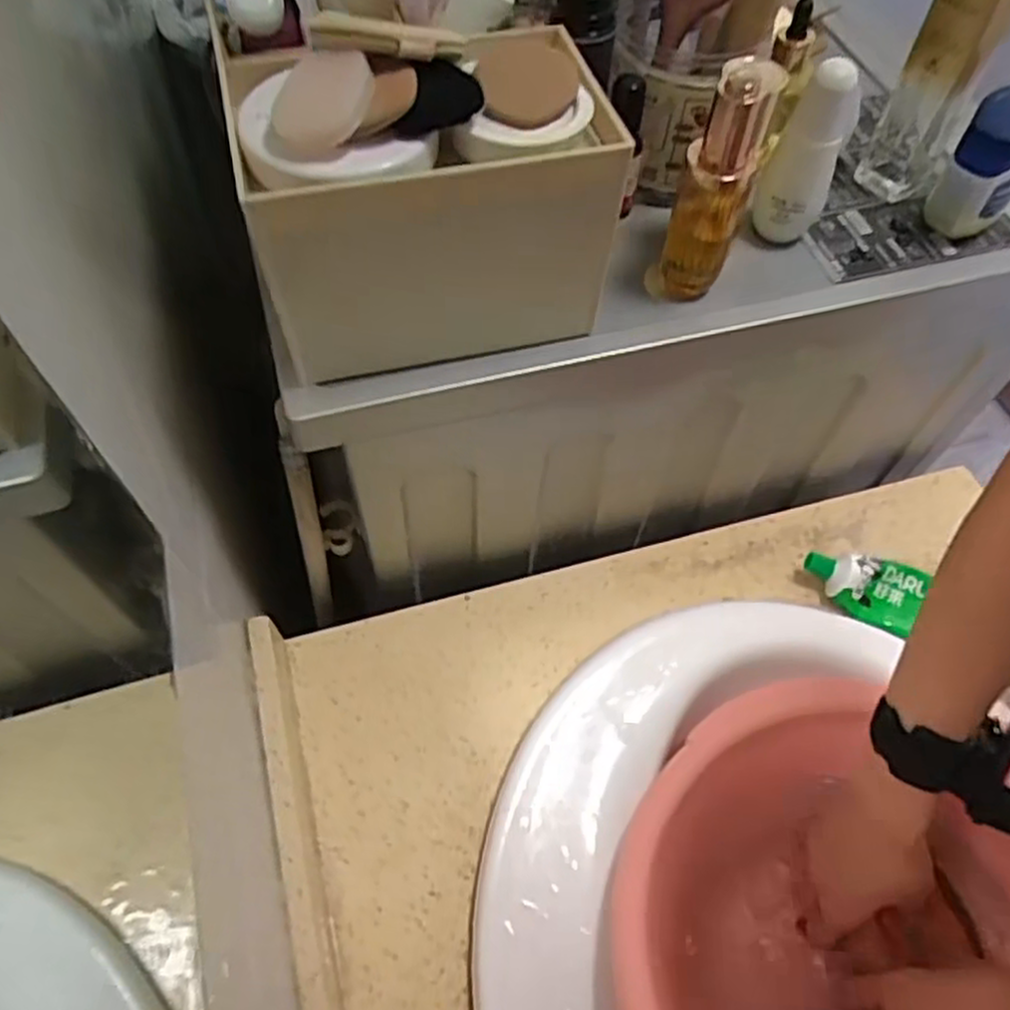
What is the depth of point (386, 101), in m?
0.333
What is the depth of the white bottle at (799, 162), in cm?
46.9
